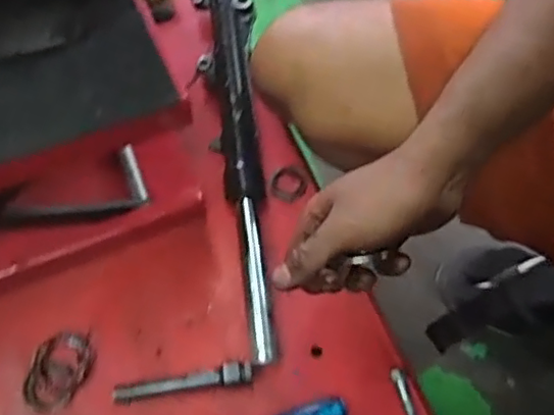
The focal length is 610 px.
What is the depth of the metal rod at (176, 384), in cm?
55.1
